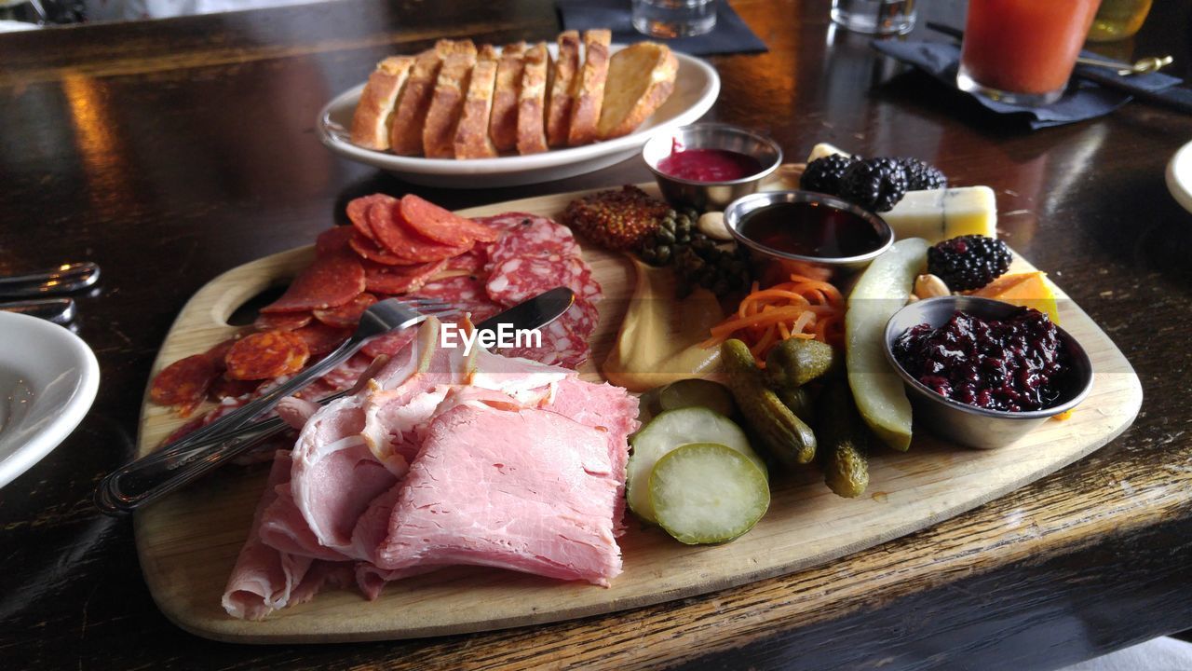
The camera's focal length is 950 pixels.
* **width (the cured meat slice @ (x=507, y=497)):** 6.8 centimetres
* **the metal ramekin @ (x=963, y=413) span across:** 6.7 centimetres
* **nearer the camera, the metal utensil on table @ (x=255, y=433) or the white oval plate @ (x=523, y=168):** the metal utensil on table
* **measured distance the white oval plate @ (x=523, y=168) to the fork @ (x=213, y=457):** 23.4 centimetres
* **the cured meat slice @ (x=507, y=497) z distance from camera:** 30.0 centimetres
